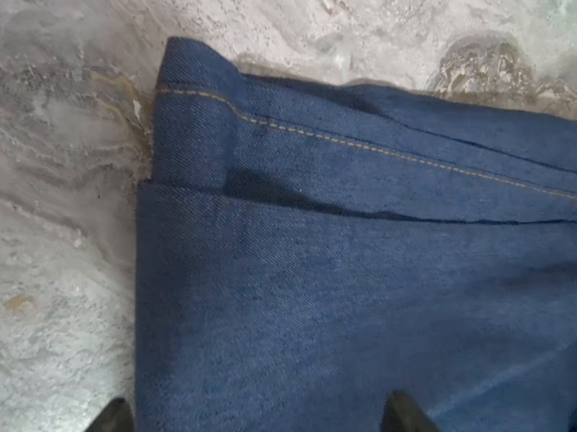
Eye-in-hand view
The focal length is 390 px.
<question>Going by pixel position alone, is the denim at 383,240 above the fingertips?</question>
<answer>yes</answer>
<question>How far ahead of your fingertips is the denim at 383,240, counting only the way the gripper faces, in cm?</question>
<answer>9.6 cm</answer>
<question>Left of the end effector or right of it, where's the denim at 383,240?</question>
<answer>right</answer>
